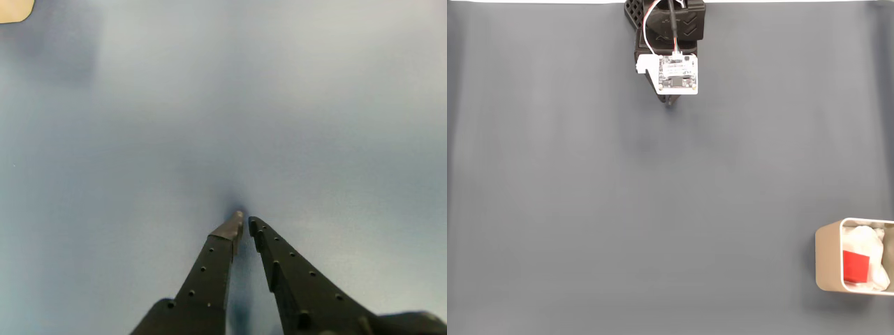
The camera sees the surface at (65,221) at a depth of 149 mm.
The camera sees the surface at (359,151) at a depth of 132 mm.
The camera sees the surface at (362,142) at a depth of 132 mm.
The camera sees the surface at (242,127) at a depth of 143 mm.
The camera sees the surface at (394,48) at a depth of 140 mm.
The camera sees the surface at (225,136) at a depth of 143 mm.
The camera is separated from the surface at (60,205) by 151 mm.
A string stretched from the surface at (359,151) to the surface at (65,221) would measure 249 mm.
